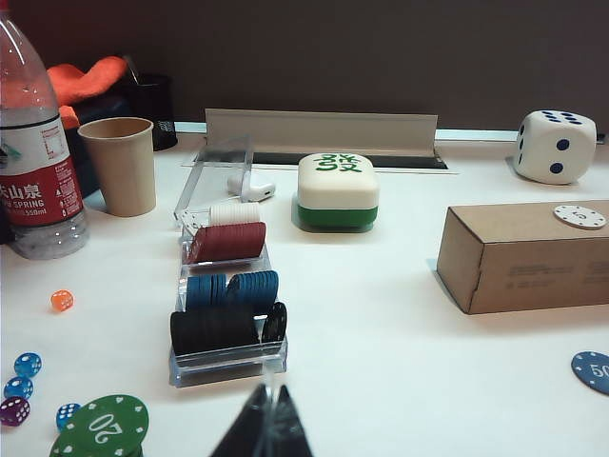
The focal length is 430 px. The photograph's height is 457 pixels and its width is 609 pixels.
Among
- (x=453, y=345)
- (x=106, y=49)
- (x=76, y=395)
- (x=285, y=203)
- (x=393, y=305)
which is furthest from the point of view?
(x=106, y=49)

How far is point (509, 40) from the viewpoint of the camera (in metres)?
0.662

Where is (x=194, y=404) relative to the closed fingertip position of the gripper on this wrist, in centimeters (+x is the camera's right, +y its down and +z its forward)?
(-6.5, 7.2, 17.9)

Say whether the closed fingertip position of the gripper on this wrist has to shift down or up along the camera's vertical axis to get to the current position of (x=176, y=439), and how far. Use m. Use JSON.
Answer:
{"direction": "down", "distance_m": 0.084}

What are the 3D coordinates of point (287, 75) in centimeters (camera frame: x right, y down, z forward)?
(-4.0, -24.6, 69.3)

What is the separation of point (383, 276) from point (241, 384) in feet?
0.547

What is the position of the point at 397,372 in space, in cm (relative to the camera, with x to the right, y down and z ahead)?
(5.8, 9.9, 29.9)

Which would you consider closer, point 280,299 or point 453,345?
point 453,345

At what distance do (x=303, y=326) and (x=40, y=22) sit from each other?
0.641 metres

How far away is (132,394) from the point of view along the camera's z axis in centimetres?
27.9

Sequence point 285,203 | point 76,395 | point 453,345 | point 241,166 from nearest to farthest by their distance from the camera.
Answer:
point 76,395
point 453,345
point 285,203
point 241,166

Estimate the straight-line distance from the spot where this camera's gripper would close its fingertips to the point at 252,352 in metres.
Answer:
0.198

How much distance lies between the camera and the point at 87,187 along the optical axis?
0.517m

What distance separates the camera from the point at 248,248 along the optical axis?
0.387 m

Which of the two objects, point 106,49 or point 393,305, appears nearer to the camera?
point 393,305

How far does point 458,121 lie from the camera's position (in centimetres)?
73.1

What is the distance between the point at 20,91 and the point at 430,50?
55.4 centimetres

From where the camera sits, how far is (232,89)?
0.705 m

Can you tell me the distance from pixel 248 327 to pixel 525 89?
0.639 metres

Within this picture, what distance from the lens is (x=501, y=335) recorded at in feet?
1.092

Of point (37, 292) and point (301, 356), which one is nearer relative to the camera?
point (301, 356)

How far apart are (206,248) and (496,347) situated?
0.811ft

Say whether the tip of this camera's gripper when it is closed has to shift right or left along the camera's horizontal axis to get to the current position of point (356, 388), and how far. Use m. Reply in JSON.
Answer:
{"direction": "right", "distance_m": 0.038}

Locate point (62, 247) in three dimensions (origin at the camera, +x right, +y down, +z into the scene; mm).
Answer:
(-234, 16, 407)

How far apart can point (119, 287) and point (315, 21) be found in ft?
1.593

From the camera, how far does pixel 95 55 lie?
67.8 cm

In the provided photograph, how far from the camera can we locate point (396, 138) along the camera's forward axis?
0.703 m
